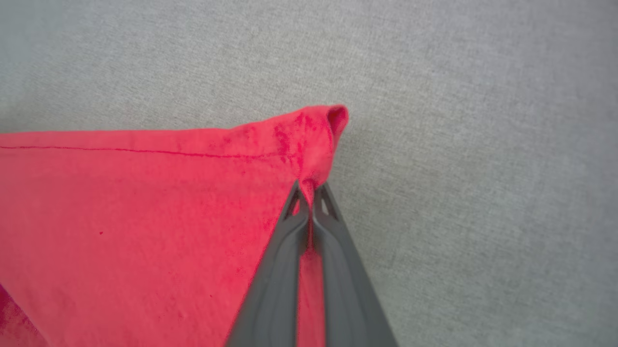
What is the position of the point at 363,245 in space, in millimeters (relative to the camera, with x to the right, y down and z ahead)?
(35, 47, 149)

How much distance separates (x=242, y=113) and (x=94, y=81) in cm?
14.9

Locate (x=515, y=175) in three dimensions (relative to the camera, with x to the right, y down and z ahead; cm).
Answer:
(13.2, 0.3, 14.5)

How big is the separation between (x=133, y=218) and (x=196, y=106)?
0.315 feet

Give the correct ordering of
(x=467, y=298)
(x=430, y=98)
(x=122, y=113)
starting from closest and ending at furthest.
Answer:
(x=467, y=298)
(x=430, y=98)
(x=122, y=113)

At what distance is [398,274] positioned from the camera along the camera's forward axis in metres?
0.144

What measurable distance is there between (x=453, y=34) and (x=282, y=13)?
0.434ft

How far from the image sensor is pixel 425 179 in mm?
151

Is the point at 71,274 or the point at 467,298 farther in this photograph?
the point at 71,274

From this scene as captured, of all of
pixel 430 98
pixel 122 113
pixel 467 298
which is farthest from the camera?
pixel 122 113

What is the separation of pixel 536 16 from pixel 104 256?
1.204ft

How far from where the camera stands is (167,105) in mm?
186

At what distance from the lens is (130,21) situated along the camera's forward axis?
0.210 meters

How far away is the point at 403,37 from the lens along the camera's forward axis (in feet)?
0.566

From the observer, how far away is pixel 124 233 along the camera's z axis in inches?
6.58

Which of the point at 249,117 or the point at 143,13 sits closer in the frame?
the point at 249,117

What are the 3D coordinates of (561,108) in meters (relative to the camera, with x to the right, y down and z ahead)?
(0.170, -0.042, 0.149)

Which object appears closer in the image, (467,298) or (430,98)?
(467,298)

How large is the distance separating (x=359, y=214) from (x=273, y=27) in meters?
0.161

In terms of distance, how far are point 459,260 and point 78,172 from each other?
0.289 metres

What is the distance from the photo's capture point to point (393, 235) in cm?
14.8

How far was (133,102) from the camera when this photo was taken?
0.192 metres

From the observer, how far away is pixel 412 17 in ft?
0.578
